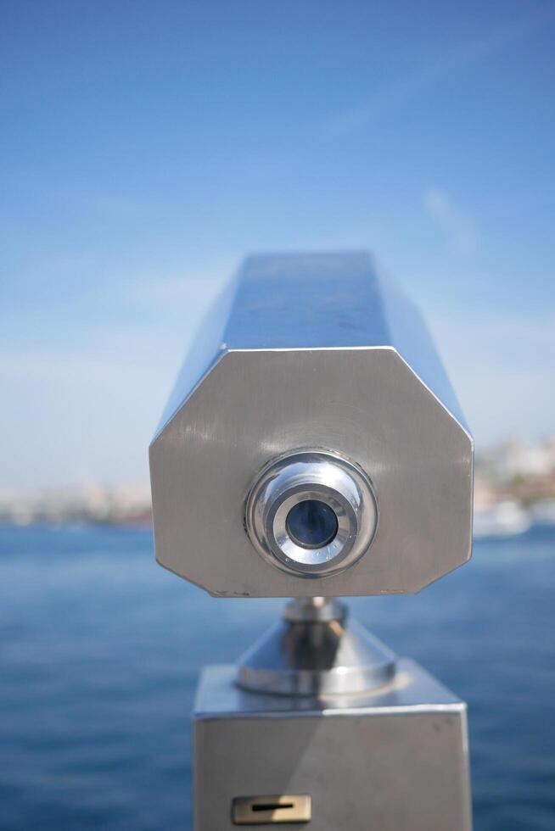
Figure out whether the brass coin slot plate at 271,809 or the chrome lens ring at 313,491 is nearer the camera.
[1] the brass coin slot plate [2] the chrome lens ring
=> [2] the chrome lens ring
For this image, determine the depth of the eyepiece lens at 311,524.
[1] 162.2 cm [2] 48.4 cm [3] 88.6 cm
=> [3] 88.6 cm
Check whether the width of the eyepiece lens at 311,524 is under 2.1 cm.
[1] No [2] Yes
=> [1] No
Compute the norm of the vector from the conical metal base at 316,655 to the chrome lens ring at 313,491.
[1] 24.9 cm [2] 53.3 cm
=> [1] 24.9 cm
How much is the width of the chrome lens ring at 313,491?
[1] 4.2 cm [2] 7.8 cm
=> [2] 7.8 cm
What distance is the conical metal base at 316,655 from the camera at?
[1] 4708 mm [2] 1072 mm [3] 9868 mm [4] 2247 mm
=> [2] 1072 mm
